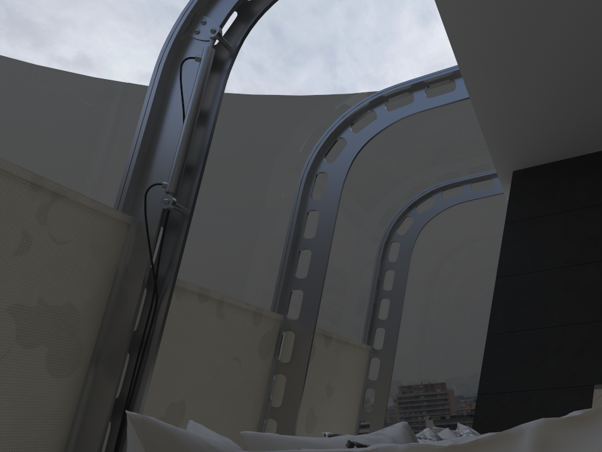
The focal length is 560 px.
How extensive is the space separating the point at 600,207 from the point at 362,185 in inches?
73.8

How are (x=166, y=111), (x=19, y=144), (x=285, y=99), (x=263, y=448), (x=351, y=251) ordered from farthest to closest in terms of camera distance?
(x=351, y=251) > (x=285, y=99) > (x=166, y=111) > (x=19, y=144) > (x=263, y=448)

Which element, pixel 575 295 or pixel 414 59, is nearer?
pixel 414 59

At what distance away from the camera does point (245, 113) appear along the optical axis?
3429 mm

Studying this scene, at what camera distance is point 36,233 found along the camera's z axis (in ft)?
7.07

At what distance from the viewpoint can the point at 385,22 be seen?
134 inches

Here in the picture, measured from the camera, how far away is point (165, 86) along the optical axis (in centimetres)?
279

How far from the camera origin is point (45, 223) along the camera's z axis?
2187mm

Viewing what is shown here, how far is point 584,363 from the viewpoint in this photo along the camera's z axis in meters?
4.03

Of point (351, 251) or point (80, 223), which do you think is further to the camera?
point (351, 251)

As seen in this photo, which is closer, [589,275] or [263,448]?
[263,448]

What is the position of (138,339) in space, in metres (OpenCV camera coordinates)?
(-0.73, 0.50, 2.50)

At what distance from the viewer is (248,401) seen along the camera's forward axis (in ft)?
11.8

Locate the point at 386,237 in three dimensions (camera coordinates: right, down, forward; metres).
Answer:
(0.88, 0.12, 5.76)

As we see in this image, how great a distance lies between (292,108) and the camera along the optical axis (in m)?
3.76

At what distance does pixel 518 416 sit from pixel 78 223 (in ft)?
11.1

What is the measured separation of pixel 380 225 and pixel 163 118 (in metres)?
3.27

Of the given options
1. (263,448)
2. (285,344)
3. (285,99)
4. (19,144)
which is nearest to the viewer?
(263,448)

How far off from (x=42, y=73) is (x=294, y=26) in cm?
156

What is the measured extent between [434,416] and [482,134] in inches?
101

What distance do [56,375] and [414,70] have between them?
9.59ft

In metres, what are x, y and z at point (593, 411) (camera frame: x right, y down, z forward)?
(0.32, 0.20, 0.61)

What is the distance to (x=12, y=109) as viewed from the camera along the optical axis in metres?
2.11
